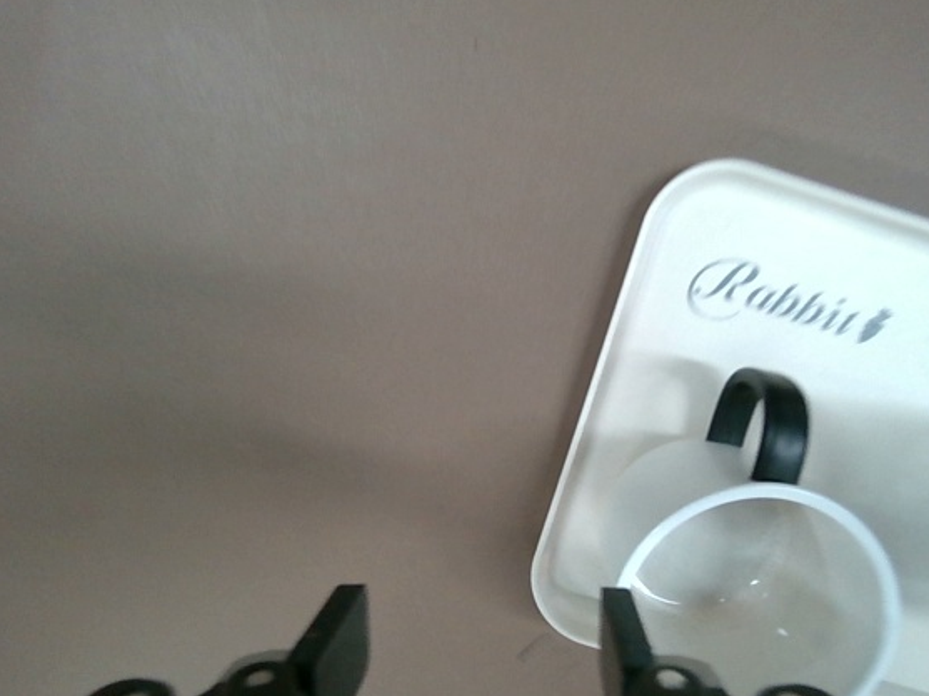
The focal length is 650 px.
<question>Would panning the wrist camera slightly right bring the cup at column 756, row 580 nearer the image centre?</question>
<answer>yes</answer>
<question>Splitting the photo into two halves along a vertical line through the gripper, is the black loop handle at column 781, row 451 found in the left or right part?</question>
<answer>right</answer>
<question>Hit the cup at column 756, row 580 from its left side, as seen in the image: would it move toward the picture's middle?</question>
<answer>no</answer>
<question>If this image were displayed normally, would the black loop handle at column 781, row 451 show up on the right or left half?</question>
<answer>right</answer>
